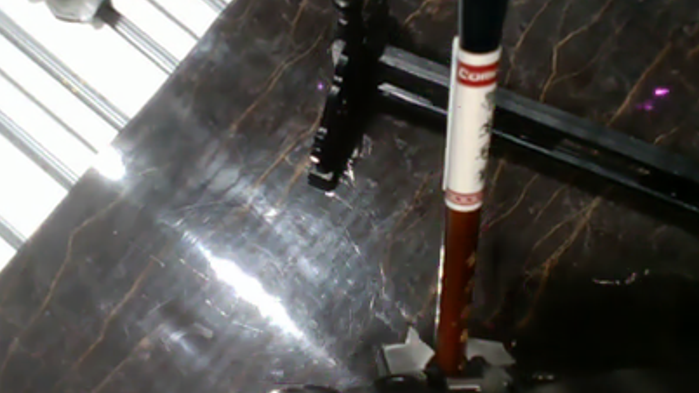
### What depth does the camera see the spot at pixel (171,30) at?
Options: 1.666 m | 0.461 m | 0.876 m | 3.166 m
0.461 m

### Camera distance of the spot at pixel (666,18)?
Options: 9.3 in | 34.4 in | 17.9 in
17.9 in

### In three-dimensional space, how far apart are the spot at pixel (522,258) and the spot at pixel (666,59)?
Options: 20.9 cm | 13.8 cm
13.8 cm

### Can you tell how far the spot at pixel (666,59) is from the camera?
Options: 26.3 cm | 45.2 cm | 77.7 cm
45.2 cm

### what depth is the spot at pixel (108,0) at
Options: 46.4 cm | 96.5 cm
46.4 cm

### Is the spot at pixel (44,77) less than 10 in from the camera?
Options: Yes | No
No

